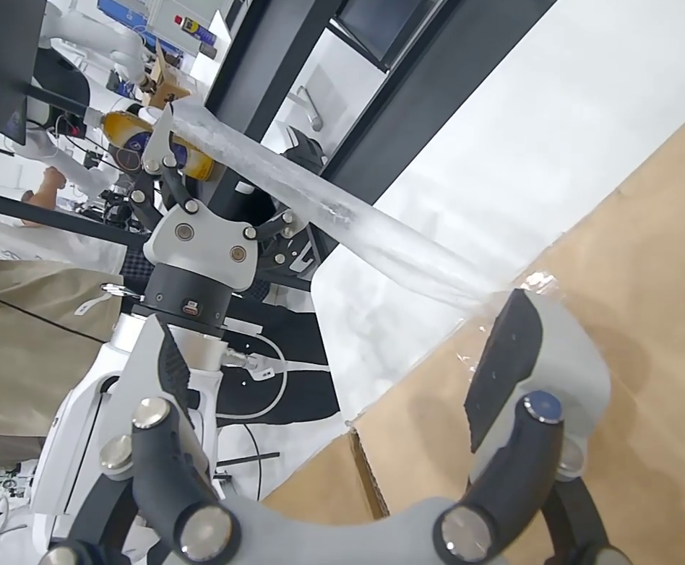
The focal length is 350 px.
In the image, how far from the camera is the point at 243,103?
57.5cm

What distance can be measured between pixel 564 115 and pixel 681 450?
29.0 cm

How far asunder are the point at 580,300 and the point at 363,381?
315 mm

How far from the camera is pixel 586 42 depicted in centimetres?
28.2

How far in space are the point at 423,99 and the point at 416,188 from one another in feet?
1.397

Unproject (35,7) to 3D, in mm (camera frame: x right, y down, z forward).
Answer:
(-483, -430, 515)

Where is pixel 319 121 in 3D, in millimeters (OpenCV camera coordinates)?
(-119, -780, 1719)

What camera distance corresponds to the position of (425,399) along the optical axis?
158 mm

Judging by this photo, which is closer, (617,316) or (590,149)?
(617,316)

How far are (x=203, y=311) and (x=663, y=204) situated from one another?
24.0 centimetres

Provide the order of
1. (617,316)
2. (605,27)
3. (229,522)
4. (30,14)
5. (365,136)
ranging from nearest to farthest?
(229,522), (617,316), (605,27), (30,14), (365,136)

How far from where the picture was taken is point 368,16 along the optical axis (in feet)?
4.811

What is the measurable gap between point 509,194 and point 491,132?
3.04 inches

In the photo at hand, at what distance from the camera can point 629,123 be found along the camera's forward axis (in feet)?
0.800

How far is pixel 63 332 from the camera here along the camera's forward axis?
55.6 cm

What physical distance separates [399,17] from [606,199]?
154.5cm

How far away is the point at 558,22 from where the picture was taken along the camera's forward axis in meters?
0.307

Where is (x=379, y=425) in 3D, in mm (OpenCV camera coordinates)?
(18, 72, 173)

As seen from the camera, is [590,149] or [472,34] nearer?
[590,149]

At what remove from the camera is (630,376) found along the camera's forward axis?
10.2 centimetres

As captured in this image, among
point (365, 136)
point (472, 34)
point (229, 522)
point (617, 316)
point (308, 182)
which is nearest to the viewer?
point (229, 522)

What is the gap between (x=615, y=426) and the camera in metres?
0.104

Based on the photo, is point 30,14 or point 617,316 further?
point 30,14
